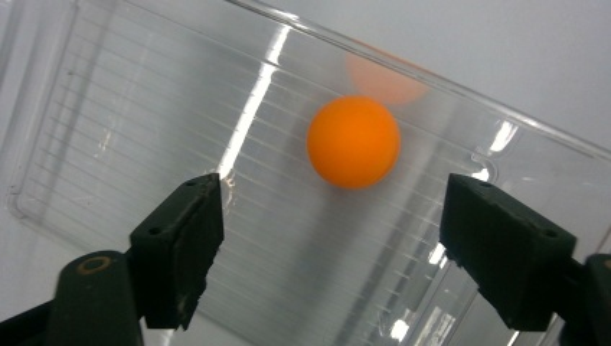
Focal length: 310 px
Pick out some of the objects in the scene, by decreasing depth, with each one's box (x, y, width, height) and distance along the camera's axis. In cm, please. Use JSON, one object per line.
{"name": "clear plastic container", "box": [7, 0, 604, 346], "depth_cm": 18.3}
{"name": "orange ball", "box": [307, 97, 94, 92], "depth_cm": 12.5}

